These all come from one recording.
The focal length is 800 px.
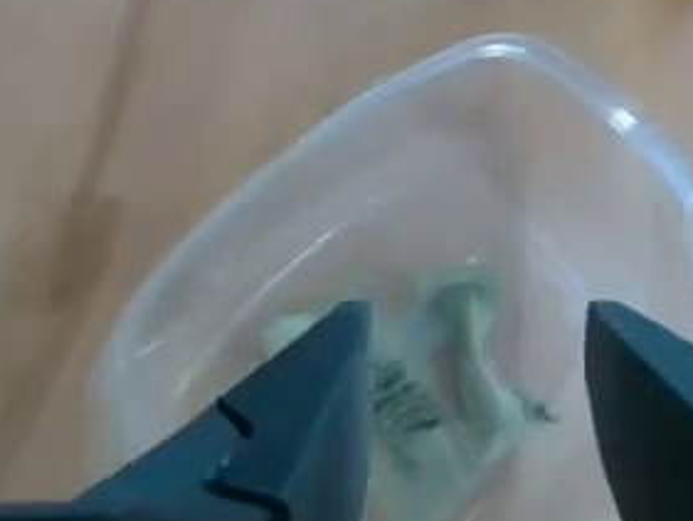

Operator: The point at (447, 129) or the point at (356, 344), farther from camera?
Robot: point at (447, 129)
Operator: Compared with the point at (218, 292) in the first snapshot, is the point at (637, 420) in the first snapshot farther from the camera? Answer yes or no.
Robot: no
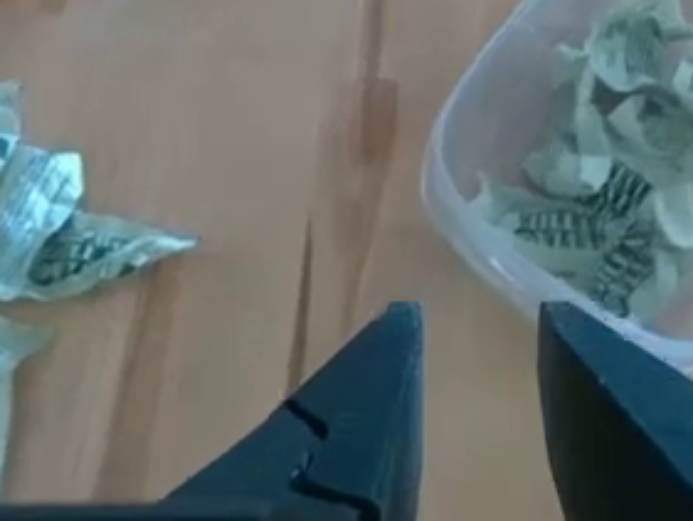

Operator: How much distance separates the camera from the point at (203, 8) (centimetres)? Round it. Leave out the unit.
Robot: 26
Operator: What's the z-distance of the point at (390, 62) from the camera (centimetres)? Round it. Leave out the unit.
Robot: 26
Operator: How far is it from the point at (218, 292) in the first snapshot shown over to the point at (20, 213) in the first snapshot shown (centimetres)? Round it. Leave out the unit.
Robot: 5
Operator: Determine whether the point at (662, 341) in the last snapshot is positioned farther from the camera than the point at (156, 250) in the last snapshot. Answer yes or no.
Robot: no
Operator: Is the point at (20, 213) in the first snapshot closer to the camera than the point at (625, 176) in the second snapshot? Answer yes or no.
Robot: yes
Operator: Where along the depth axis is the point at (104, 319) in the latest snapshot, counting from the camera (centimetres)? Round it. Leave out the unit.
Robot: 22
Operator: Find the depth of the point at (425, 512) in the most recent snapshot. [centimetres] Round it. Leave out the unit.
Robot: 20
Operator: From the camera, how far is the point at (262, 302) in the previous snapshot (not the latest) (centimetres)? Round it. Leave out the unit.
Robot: 20
